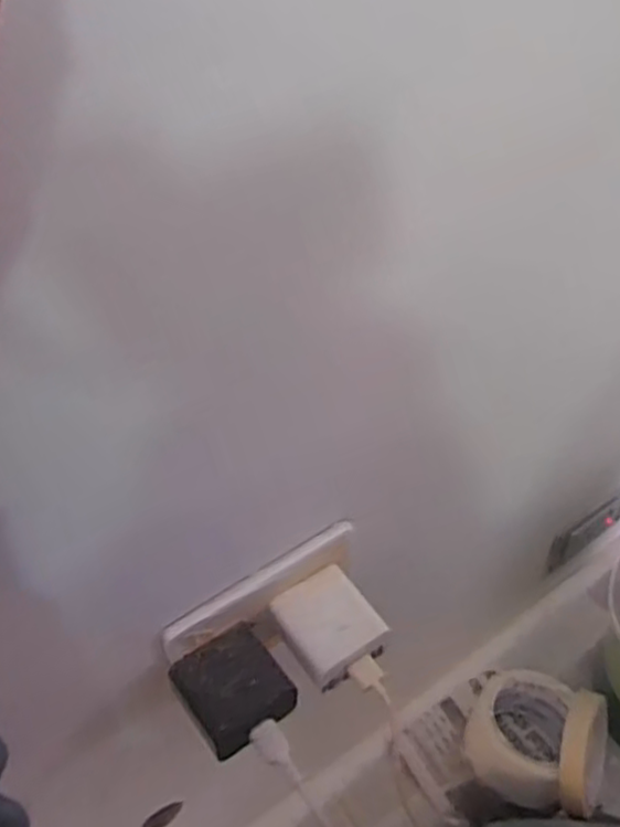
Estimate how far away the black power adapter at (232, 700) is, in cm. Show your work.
Edge pixels: (190, 651), (249, 743)
Actual span ≈ 5.7 cm
Span in pixels = √((249 − 190)² + (743 − 651)²) = 109 px
Focal length ≈ 790 px
Depth = focal length × actual span ÷ span in pixels = 790 × 5.7 ÷ 109 = 41.3 cm
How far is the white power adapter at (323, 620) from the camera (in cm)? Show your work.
Edge pixels: (286, 589), (346, 676)
Actual span ≈ 5.9 cm
Span in pixels = √((346 − 286)² + (676 − 589)²) = 106 px
Depth = focal length × actual span ÷ span in pixels = 790 × 5.9 ÷ 106 = 44.0 cm
